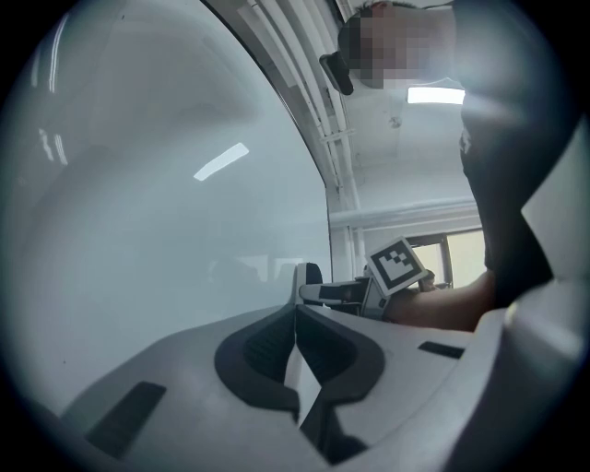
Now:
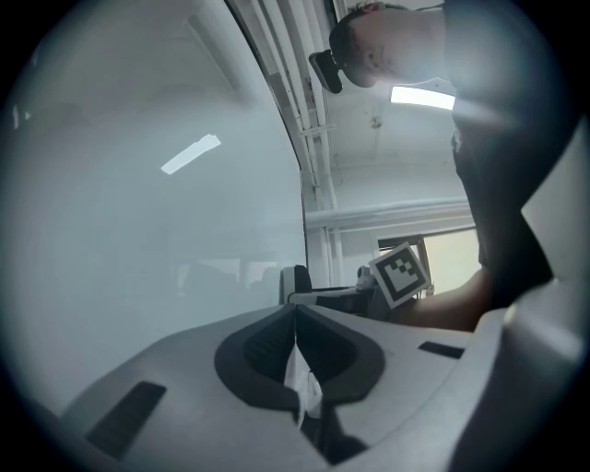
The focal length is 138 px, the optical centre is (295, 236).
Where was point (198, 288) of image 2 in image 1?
[292, 278]
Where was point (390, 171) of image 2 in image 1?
[412, 169]
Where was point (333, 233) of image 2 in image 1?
[356, 232]
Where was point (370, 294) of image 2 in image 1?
[365, 283]
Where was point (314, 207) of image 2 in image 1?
[338, 208]
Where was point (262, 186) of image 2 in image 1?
[306, 223]
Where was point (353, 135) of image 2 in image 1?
[373, 135]
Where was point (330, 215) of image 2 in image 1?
[354, 215]
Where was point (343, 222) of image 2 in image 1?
[366, 222]
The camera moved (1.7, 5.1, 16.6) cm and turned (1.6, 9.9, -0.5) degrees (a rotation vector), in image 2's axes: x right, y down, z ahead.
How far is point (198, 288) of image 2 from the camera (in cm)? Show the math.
Same point in image 1: (292, 278)
Lens distortion: too large to triangulate
Estimated depth ≈ 8.2 cm
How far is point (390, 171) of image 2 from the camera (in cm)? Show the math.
Same point in image 1: (412, 169)
Lens distortion: too large to triangulate
Estimated depth ≈ 220.3 cm
